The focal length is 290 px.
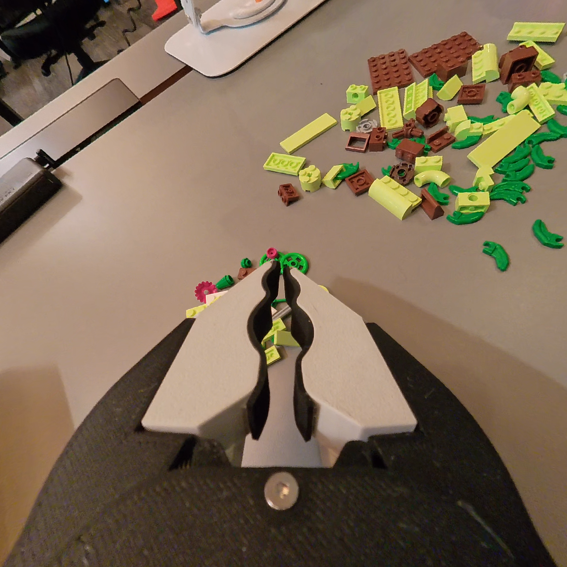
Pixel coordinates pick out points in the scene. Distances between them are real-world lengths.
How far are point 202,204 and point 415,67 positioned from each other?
0.21m

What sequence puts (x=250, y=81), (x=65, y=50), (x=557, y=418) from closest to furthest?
(x=557, y=418)
(x=250, y=81)
(x=65, y=50)

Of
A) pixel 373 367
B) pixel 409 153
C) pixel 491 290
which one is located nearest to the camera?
pixel 373 367

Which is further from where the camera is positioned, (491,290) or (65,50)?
(65,50)

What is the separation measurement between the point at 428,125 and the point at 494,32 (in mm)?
116

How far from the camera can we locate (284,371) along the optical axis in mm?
163

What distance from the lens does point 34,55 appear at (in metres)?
1.50

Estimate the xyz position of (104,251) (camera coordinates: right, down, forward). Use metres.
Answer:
(-0.156, -0.027, 0.255)

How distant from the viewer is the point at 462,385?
13.6cm

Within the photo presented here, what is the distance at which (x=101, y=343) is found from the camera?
0.685 feet

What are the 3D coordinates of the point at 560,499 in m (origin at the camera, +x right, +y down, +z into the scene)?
(0.111, 0.087, 0.109)

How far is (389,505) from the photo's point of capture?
0.05 metres

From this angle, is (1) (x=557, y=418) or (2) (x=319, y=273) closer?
(1) (x=557, y=418)

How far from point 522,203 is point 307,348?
0.17 m

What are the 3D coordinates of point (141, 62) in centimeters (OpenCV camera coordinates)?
(-19.5, -30.4, 41.3)

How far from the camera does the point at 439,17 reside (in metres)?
0.27

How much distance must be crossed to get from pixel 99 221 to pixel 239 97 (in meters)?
0.19

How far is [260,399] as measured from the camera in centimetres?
6.9

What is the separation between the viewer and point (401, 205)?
18.3 cm

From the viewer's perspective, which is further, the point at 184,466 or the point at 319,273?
the point at 319,273

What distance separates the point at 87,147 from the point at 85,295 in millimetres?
214

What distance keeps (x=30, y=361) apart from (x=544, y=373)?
1.077 ft

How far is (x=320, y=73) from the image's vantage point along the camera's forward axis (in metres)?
0.29
